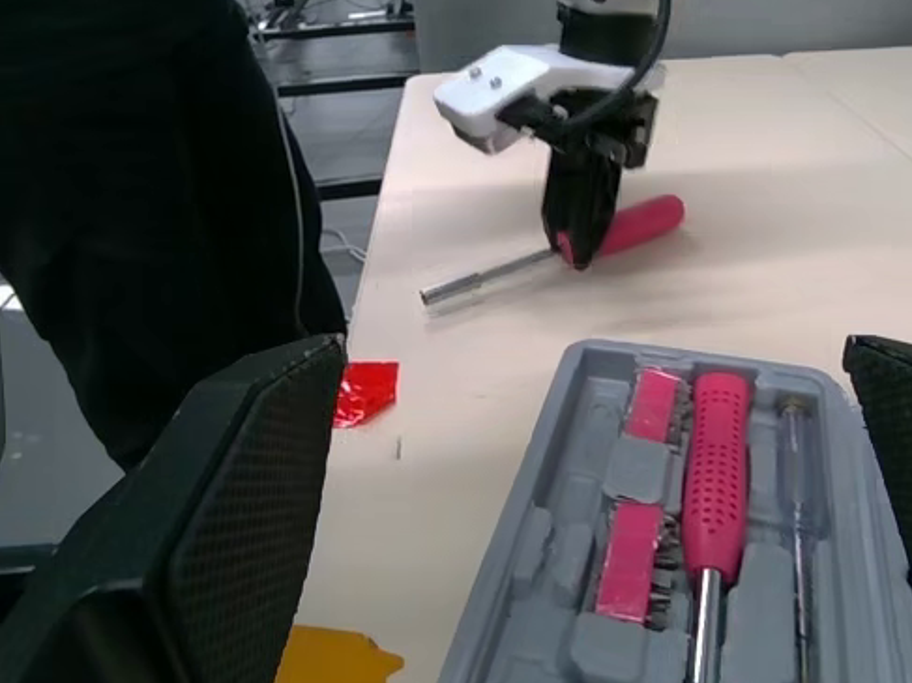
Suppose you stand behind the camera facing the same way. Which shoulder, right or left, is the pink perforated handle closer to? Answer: right
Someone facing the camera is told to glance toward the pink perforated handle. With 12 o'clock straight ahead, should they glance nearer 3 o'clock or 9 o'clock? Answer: 9 o'clock
